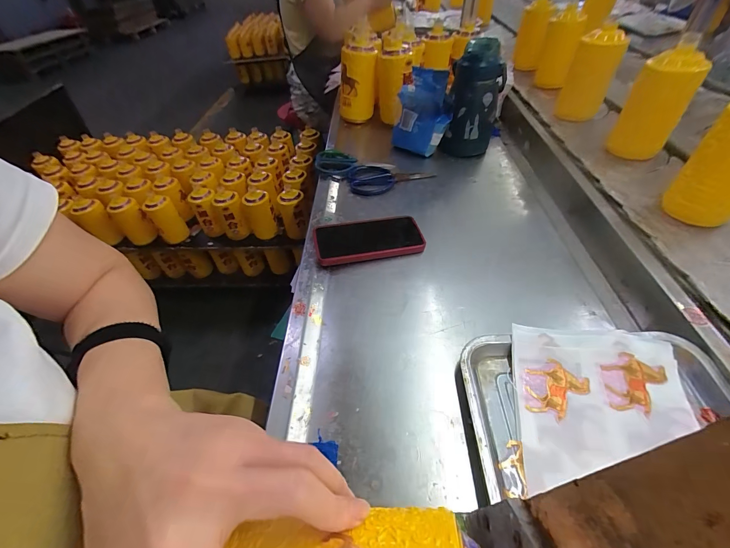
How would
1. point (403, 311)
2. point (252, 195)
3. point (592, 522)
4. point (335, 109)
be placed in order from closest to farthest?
point (592, 522)
point (403, 311)
point (335, 109)
point (252, 195)

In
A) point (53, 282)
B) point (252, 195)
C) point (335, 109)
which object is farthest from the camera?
point (252, 195)

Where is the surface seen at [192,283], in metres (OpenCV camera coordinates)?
(-0.715, 0.038, 1.308)

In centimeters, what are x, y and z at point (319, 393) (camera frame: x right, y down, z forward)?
(-5.0, 13.0, 34.3)

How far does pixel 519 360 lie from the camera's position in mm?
353

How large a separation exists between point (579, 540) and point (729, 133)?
0.553m

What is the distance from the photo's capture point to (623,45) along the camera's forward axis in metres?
0.658

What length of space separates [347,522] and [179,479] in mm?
87

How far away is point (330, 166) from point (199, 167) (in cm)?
77.0

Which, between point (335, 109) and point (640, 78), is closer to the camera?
point (640, 78)

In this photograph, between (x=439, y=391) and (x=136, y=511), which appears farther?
(x=439, y=391)

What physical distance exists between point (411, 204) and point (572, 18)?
0.747 meters

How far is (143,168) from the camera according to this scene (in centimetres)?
122.6

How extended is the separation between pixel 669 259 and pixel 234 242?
114.6 centimetres

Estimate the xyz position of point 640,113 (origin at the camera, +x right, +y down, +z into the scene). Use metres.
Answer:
(0.513, -0.298, 0.588)

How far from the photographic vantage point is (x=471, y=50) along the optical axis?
614 mm

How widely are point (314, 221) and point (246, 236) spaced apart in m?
0.667

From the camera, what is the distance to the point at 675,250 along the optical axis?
0.451 m

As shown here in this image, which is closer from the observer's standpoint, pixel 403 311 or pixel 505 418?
pixel 505 418

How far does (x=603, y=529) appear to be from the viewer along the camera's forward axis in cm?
13.2

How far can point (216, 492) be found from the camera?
14.8 cm

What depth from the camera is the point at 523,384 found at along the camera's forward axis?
342 millimetres

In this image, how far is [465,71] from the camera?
24.56 inches
